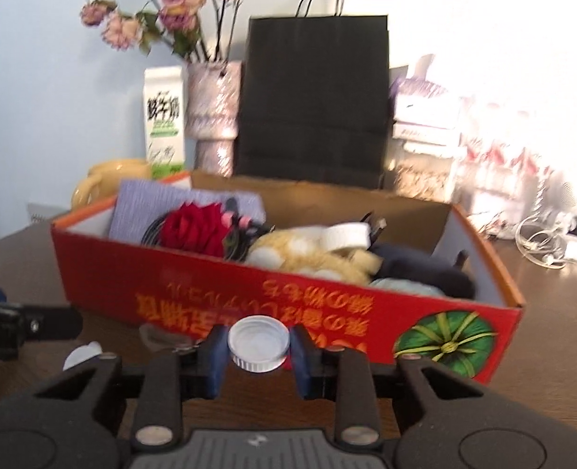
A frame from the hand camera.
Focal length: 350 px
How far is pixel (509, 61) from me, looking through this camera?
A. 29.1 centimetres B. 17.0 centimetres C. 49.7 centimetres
C.
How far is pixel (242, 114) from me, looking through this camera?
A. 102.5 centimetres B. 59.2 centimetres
B.
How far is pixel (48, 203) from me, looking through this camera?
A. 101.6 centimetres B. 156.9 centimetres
A.
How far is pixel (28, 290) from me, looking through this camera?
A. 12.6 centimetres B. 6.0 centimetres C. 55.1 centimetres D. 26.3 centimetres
D.
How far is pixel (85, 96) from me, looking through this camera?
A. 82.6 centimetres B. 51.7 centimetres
A.
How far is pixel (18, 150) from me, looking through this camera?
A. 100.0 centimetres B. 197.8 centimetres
A.
